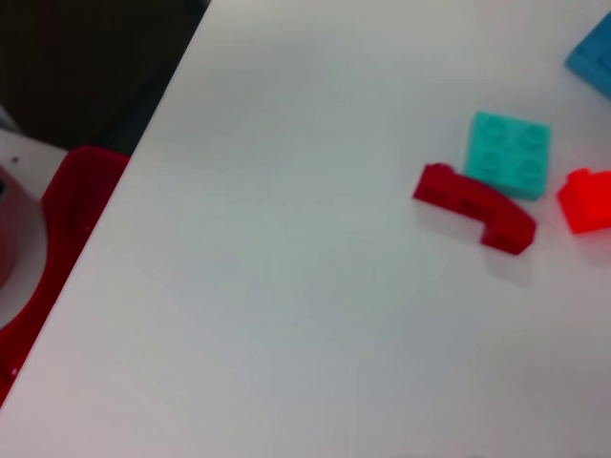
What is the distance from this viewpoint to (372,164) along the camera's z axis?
242 millimetres

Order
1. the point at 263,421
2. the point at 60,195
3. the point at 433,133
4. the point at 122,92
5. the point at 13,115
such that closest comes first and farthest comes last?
the point at 263,421
the point at 433,133
the point at 60,195
the point at 13,115
the point at 122,92

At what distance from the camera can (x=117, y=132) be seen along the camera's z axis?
1.068 m

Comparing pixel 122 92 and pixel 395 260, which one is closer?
pixel 395 260

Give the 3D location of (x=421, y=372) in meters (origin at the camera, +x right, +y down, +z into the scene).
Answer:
(0.040, 0.051, 0.210)

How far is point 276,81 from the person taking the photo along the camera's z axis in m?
0.255

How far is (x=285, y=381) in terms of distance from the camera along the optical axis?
0.681 ft

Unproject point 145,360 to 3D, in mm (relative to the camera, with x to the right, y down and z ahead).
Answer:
(-59, 46, 208)

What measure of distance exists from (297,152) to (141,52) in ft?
2.956

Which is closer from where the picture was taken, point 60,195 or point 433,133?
point 433,133

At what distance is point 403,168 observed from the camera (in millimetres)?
241

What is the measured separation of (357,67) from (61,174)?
1.784 feet

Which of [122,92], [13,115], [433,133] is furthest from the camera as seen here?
[122,92]

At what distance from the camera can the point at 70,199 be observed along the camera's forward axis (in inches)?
28.64

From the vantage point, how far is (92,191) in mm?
753

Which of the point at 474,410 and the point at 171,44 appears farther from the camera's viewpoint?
the point at 171,44

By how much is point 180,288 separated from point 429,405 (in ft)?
0.328

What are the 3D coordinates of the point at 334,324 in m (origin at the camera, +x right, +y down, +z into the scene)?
(0.009, 0.034, 0.215)

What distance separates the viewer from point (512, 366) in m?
0.215

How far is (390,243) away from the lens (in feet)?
0.753

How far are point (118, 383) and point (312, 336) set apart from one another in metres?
0.070

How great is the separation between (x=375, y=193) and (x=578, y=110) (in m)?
0.100

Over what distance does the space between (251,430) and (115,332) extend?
6.1 cm
